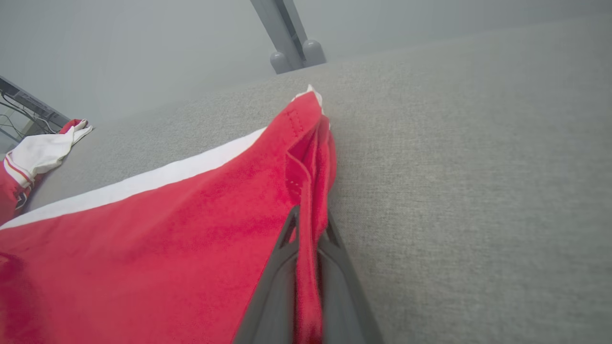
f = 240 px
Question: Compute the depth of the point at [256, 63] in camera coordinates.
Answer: approximately 0.524 m

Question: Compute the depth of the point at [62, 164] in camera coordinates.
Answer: approximately 0.339 m

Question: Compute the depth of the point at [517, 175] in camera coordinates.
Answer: approximately 0.107 m

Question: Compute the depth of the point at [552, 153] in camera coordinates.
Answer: approximately 0.107 m

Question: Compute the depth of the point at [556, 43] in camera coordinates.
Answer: approximately 0.145 m

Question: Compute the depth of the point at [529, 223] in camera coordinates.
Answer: approximately 0.094 m

